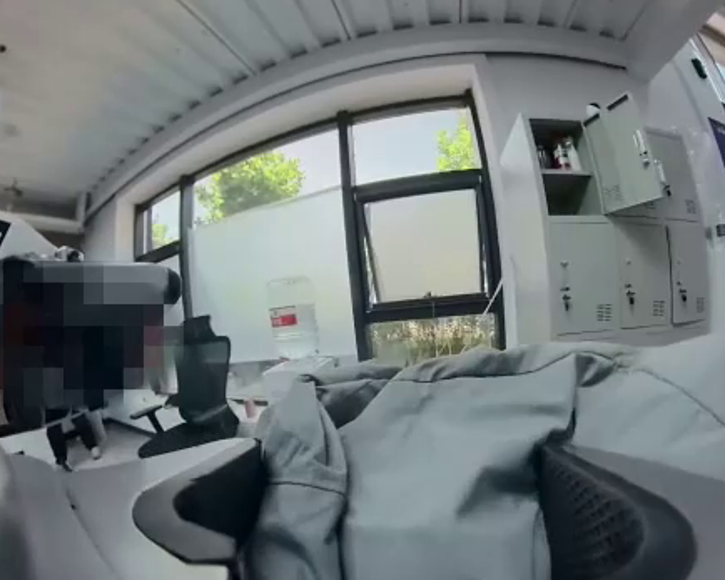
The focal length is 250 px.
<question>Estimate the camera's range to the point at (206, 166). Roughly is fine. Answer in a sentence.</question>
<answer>From the lens, the point at (206, 166) is about 2.3 m away.</answer>
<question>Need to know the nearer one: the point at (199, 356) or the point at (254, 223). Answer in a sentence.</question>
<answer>Of the point at (254, 223) and the point at (199, 356), the one nearer the lens is the point at (199, 356).</answer>
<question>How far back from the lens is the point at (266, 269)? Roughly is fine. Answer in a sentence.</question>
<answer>The distance from the camera to the point at (266, 269) is 2.1 m.</answer>
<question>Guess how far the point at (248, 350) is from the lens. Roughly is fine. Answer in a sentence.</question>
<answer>The estimated depth of the point at (248, 350) from the camera is 2.2 m.</answer>
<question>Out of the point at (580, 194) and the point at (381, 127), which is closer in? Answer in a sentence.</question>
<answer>Between the point at (381, 127) and the point at (580, 194), the nearer to the camera turns out to be the point at (580, 194).</answer>
